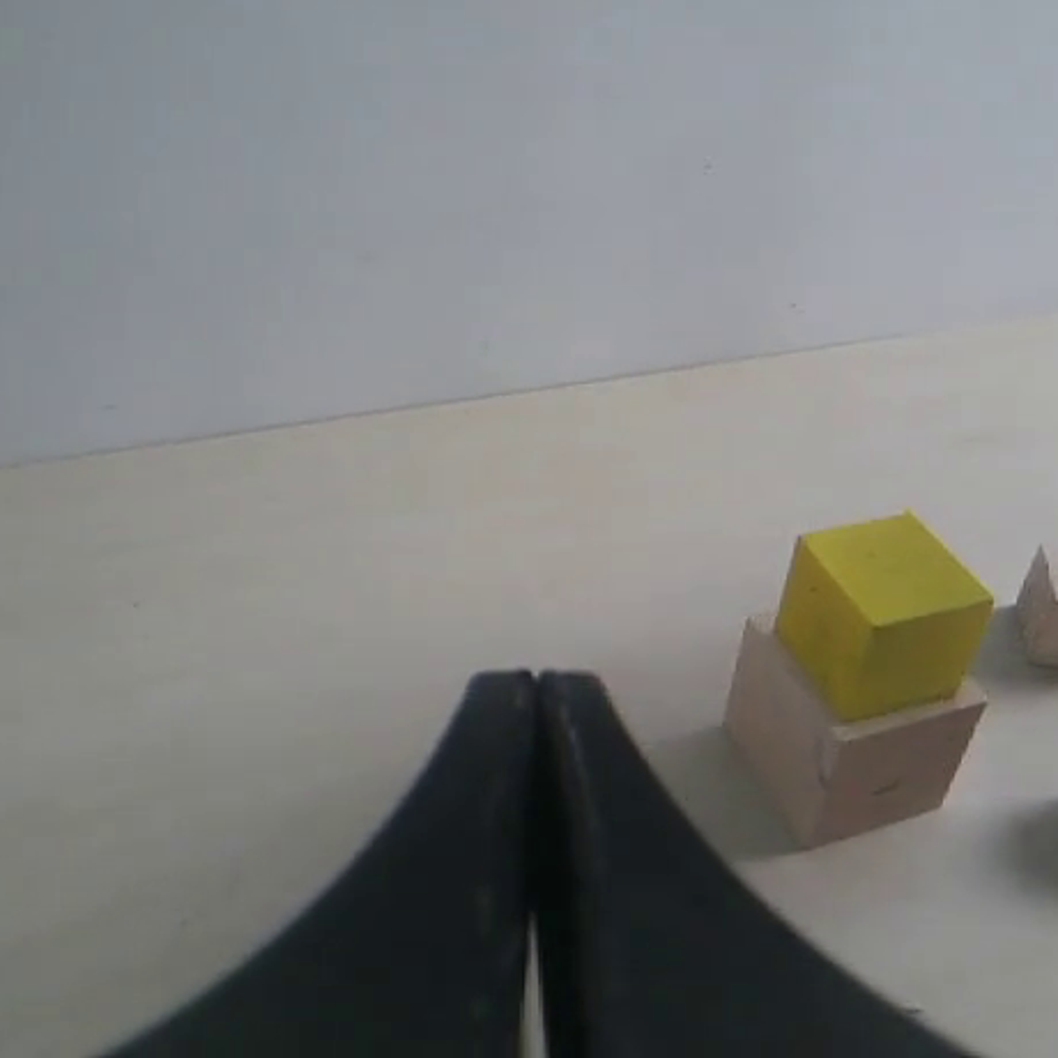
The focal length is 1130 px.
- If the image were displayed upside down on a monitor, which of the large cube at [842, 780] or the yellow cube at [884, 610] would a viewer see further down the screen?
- The yellow cube
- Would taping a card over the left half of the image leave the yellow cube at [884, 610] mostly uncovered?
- Yes
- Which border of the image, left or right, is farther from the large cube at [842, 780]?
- Left
